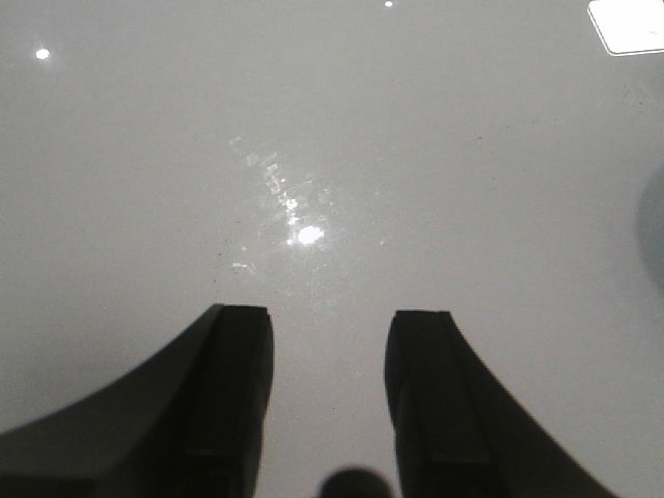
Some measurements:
### By what amount is pixel x=337, y=256 deeper than pixel x=494, y=392?
27.0 cm.

### Along the optical axis, what's the offset from pixel x=66, y=467 to pixel x=213, y=27?
43.5 cm.

### Say the depth of pixel x=353, y=137.
41.2 cm.

